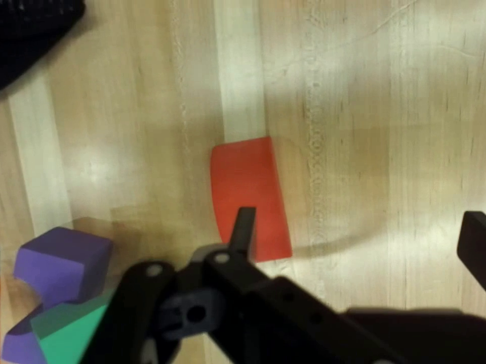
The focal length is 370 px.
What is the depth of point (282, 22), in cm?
22.6
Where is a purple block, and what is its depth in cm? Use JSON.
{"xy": [62, 259], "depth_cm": 21.2}
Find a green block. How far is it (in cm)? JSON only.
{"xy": [65, 326], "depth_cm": 18.5}
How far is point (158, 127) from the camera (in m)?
0.24
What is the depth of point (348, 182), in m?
0.24
